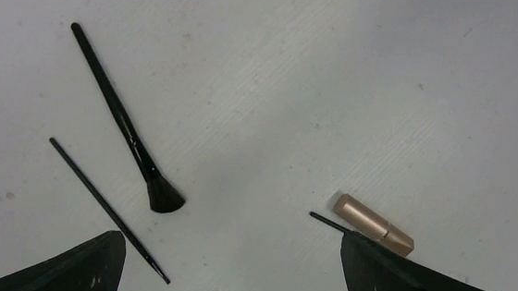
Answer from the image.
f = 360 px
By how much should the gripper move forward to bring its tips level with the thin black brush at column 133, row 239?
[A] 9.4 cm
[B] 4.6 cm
A

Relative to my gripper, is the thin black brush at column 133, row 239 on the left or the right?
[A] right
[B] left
B

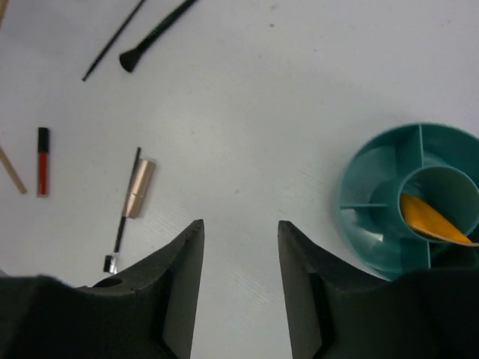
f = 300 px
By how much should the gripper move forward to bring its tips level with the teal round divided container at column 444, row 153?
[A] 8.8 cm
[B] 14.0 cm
B

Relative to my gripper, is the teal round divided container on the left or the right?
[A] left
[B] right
B

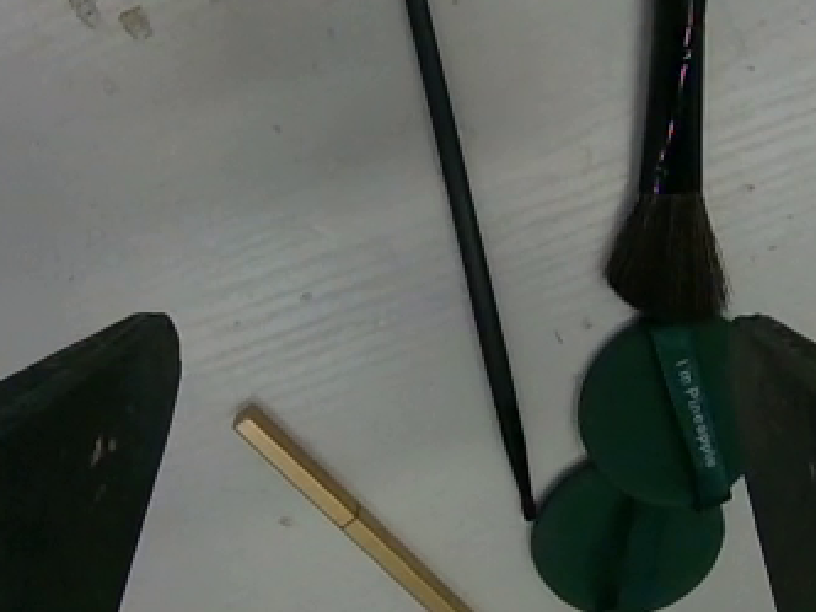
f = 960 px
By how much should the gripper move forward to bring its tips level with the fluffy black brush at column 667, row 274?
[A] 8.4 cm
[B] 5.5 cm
B

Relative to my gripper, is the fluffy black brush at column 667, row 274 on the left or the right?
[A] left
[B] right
B

